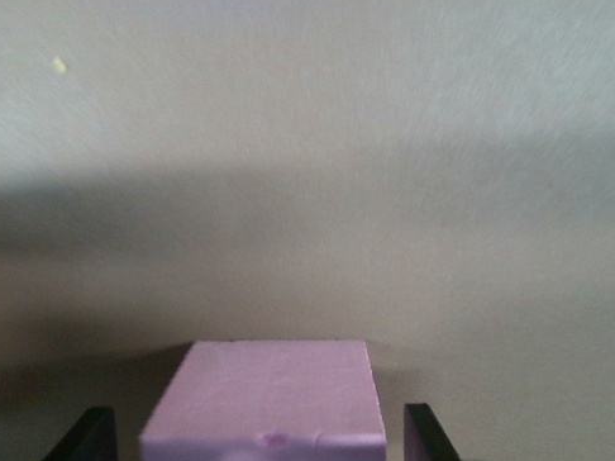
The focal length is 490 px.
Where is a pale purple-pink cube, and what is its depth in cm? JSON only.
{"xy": [263, 440], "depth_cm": 11.4}
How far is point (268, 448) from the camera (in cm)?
11.3
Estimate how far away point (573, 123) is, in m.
0.162
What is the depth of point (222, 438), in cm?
11.4
